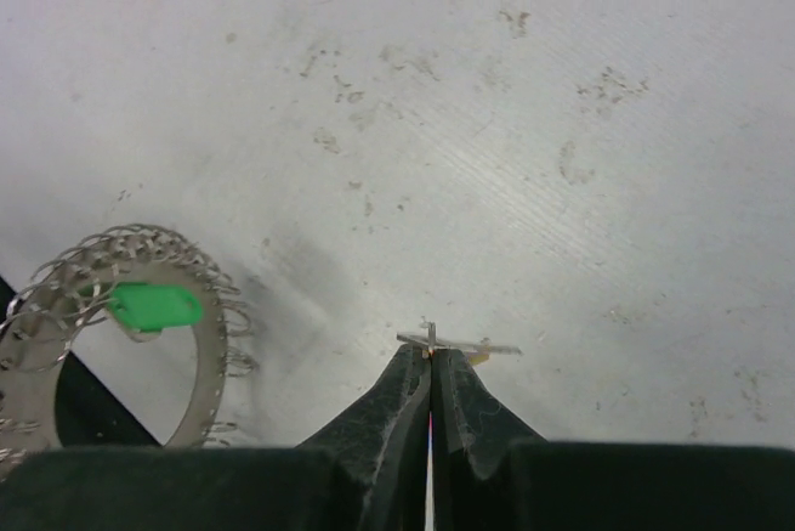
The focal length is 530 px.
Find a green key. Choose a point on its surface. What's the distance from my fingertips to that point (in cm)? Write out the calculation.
Where the fingertips would meet: pixel (429, 355), depth ≈ 14.9 cm
Green key: pixel (149, 306), depth ≈ 22.7 cm
Ahead = object depth - fingertip depth = 22.7 - 14.9 = 7.8 cm
Right of the fingertips ≈ -12.3 cm
Down from the fingertips ≈ -1.1 cm
Total distance = √(ahead² + right² + down²) = √(7.8² + (-12.3)² + (-1.1)²) = 14.6 cm
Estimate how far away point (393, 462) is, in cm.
7.1
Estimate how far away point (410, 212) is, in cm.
31.7
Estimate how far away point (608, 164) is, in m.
0.295
